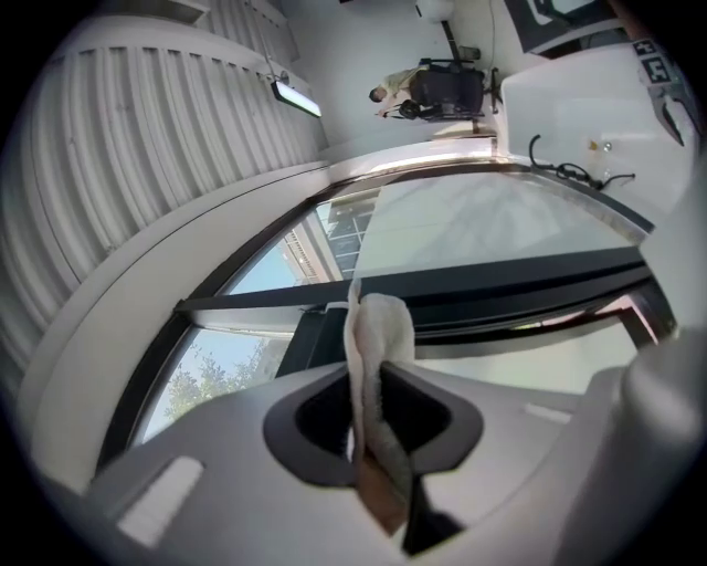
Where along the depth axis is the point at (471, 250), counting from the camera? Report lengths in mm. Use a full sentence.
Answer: The estimated depth of the point at (471, 250) from the camera is 432 millimeters.
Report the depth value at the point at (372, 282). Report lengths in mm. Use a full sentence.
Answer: Along the camera's viewing axis, the point at (372, 282) is 280 millimeters out.
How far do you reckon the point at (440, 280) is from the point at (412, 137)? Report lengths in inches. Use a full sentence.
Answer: Measured point to point, the point at (440, 280) and the point at (412, 137) are 124.3 inches apart.
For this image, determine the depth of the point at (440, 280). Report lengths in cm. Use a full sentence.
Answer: From the viewpoint of this photo, the point at (440, 280) is 23.9 centimeters away.
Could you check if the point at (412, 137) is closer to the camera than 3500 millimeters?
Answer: Yes
